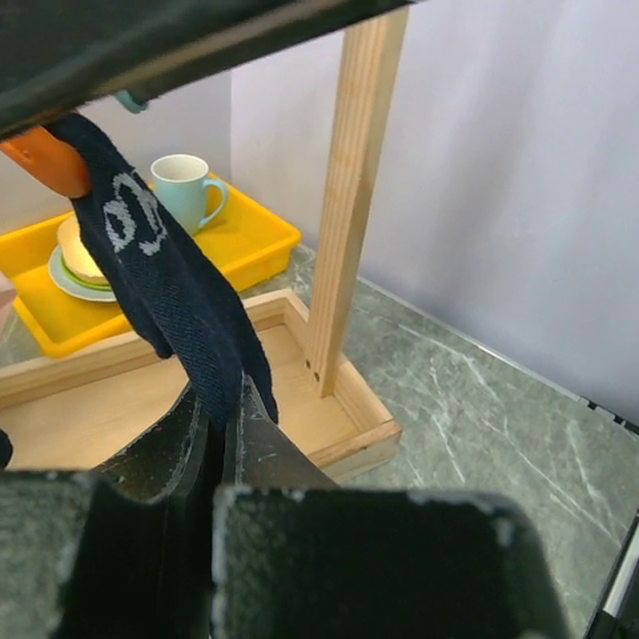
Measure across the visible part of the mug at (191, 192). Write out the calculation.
Actual span ≈ 11.9 cm
Edge pixels: (160, 158), (214, 217)
Span in the image = sqrt((214 - 160)^2 + (217 - 158)^2) = 80 px
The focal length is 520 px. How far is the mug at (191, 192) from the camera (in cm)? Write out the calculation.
Depth = focal length * actual span / span in the image = 520 * 11.9 / 80 = 77.3 cm
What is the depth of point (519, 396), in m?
0.607
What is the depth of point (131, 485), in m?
0.072
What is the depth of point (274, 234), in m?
0.758
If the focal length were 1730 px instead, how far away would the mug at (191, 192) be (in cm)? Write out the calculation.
Depth = focal length * actual span / span in the image = 1730 * 11.9 / 80 = 257.3 cm
